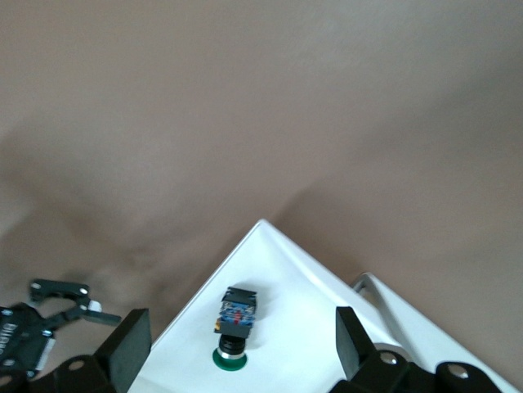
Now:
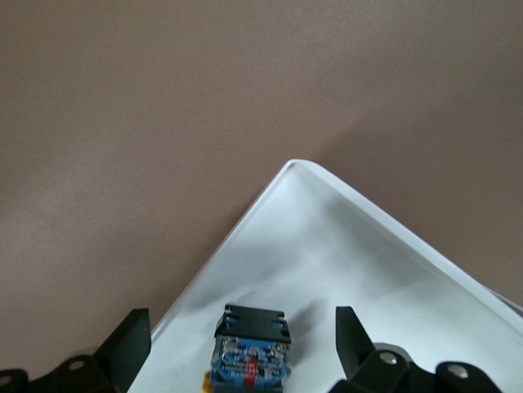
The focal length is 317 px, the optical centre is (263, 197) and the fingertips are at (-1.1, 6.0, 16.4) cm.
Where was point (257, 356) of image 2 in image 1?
[239, 311]
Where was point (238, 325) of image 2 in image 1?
[233, 296]
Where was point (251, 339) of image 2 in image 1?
[238, 303]
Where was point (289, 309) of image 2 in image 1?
[258, 290]
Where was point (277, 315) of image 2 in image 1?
[252, 293]
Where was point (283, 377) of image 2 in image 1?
[254, 321]
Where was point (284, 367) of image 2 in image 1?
[252, 316]
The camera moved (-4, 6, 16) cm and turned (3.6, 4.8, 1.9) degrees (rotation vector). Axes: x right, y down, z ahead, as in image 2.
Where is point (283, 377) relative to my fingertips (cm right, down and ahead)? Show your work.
Same point in image 1: (254, 321)
Lens distortion: small
Without the rotation = (254, 321) rotated by (-3.6, -4.8, -1.9) degrees = (231, 346)
Disparity in x = 231 - 283 = -52 px
Pixels from centre = 231 - 263 = -32 px
Depth = (focal length * move right - pixels from centre * move ahead) / disparity = (317 * (-4) - (-32) * 16) / (-52) = (-1268 - (-512)) / (-52) = -756 / (-52) = 14.5 cm
Right of the camera = (x - centre x) * depth / focal length = (283 - 263) * 14.5 / 317 = 0.9 cm
Down from the camera = (y - centre y) * depth / focal length = (377 - 197) * 14.5 / 317 = 8.2 cm
From the fingertips = (right, down, depth) - fingertips = (0.9, 8.2, 14.5) - (-1.1, 6.0, 16.4) = (2.0, 2.2, -1.9) cm
Between the fingers? no
